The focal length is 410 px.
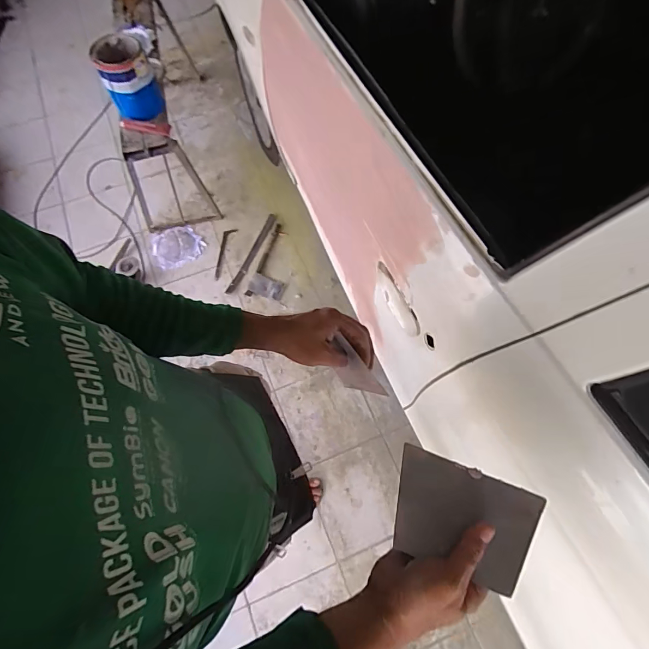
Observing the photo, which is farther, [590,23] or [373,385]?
[590,23]

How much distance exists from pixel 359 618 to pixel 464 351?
1.565 feet

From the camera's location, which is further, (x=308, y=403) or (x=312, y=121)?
(x=308, y=403)

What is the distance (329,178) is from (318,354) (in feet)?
3.178

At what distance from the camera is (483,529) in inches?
15.02

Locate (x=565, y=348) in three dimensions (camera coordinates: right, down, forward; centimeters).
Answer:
(28.5, 2.8, 47.9)

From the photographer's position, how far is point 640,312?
0.401 metres

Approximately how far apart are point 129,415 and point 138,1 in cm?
239.1

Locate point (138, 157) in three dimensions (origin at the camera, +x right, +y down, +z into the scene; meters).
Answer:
(-0.719, -0.645, 1.565)

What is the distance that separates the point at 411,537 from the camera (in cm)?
39.2

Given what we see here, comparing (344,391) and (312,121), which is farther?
(344,391)

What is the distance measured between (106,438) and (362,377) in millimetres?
336

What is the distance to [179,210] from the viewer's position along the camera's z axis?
6.471 feet

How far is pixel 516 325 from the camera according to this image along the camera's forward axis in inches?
24.73

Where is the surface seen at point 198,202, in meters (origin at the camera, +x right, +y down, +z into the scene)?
(-0.632, -0.610, 2.029)

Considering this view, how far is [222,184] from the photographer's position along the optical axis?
2.129 metres

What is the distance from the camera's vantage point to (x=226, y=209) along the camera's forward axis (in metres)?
1.975

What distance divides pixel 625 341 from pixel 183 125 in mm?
2383

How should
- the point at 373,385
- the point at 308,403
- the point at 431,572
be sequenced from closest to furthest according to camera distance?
the point at 431,572
the point at 373,385
the point at 308,403

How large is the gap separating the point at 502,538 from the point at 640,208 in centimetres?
34.1

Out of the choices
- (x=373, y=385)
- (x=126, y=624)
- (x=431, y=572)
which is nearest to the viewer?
(x=126, y=624)

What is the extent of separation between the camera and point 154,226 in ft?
6.458

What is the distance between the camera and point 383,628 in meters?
0.351
